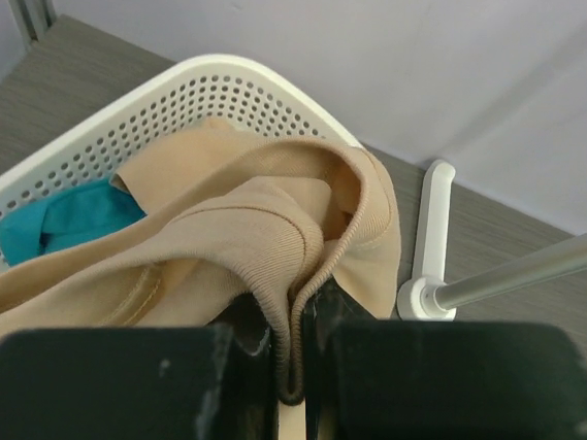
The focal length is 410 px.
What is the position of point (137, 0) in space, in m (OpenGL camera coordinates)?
(-0.160, 0.227, -0.414)

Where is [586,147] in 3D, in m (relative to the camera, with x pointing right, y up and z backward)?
(0.323, 0.080, -0.431)

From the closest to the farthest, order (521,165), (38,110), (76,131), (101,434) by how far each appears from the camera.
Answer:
(101,434) → (76,131) → (38,110) → (521,165)

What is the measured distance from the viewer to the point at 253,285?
9.2 centimetres

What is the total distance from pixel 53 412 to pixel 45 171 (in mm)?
333

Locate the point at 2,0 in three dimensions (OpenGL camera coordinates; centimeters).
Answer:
(-29.1, 22.0, -40.7)

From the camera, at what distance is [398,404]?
31 mm

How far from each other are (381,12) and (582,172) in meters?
0.313

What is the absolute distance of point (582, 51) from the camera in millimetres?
340

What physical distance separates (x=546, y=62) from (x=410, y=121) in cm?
14.7

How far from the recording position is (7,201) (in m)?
0.297

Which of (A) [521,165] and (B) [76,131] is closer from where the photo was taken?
(B) [76,131]

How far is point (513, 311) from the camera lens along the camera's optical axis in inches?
18.86

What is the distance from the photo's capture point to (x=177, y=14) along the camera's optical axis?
0.418 metres

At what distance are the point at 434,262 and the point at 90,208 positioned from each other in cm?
34.6

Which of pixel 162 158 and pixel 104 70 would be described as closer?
pixel 162 158

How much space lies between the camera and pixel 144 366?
0.107 ft

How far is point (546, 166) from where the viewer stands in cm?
47.1

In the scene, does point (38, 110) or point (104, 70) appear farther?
point (104, 70)

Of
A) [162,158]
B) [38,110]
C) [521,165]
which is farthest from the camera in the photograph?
[521,165]

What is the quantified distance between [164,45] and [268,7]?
144mm

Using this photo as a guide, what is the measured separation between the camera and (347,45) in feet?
1.305

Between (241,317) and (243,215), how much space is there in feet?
0.107
